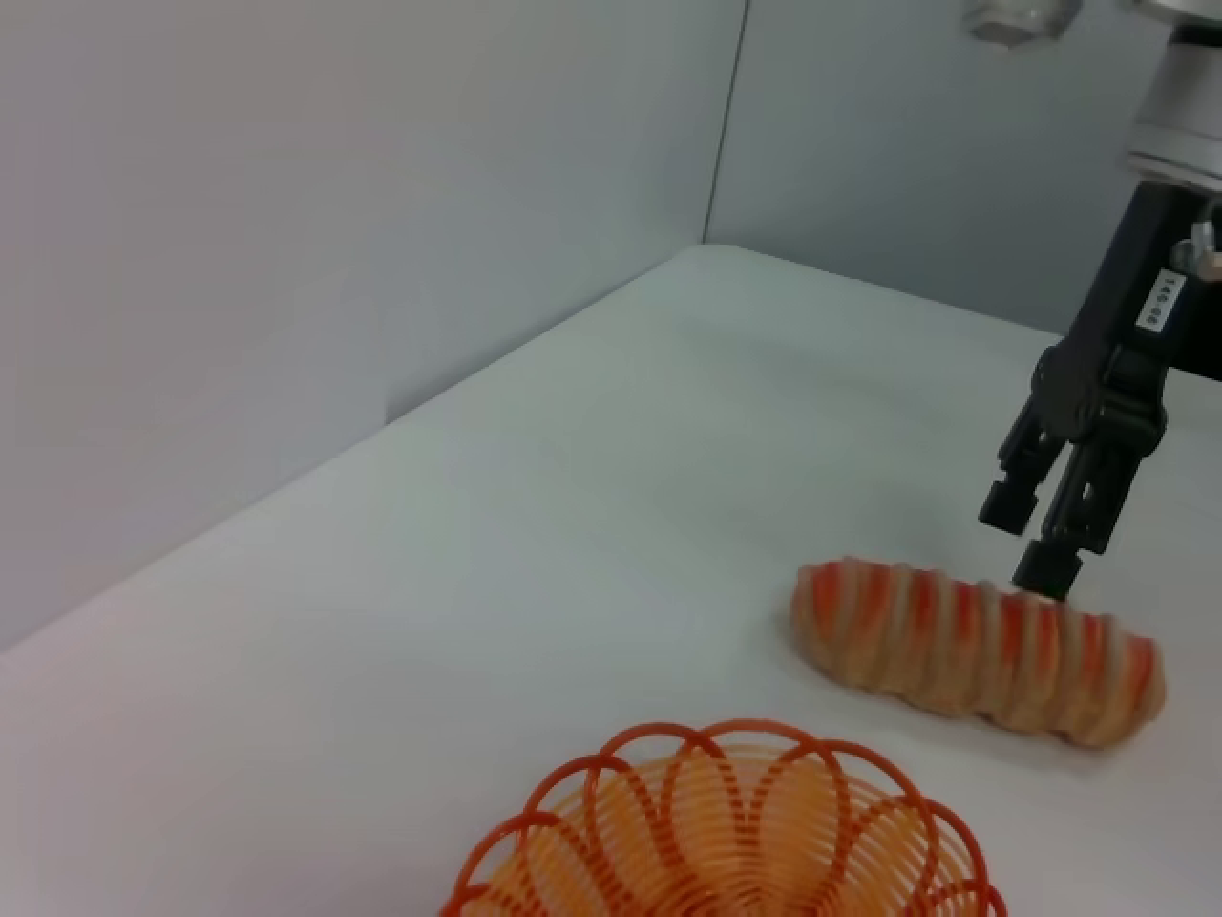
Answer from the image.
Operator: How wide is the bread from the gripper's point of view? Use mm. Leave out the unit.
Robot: 52
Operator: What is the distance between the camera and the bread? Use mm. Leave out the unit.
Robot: 429
